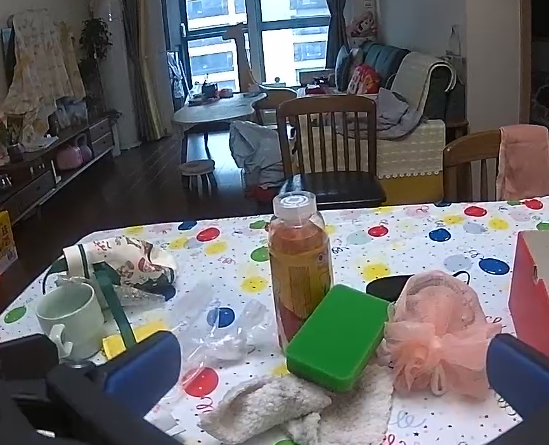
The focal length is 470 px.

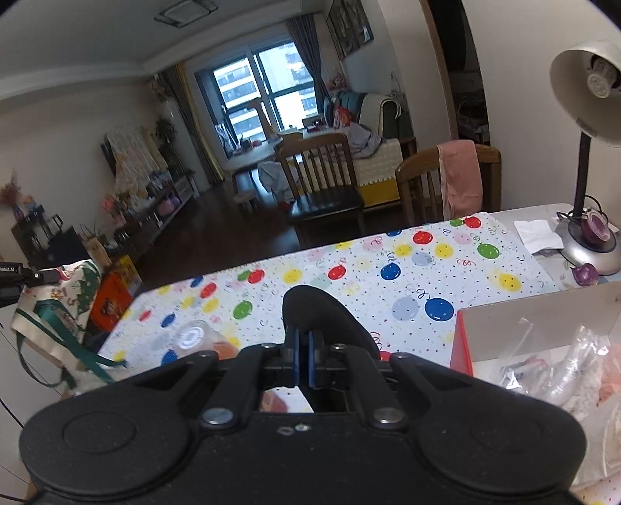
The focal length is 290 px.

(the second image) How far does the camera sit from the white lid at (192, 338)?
0.26 metres
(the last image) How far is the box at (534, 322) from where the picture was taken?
0.27 metres
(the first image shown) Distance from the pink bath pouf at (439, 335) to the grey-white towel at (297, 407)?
0.16 metres
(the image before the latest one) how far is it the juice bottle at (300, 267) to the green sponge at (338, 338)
0.09 metres
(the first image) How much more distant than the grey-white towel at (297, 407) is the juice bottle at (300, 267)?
0.06 metres
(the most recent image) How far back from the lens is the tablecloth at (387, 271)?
0.54 metres
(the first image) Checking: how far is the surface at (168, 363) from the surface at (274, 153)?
2.79 metres
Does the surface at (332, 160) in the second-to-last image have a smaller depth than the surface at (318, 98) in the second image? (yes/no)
Yes
